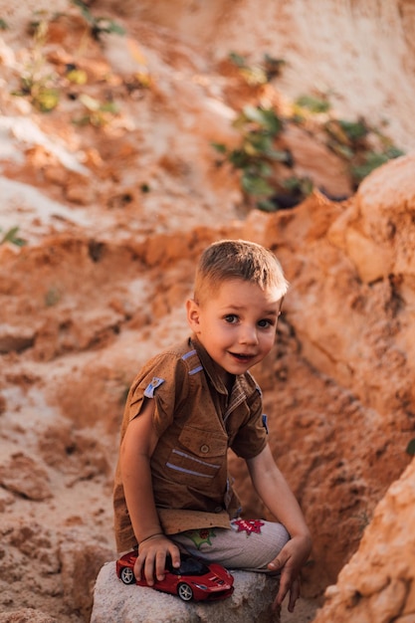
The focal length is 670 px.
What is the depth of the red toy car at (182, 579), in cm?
181.0
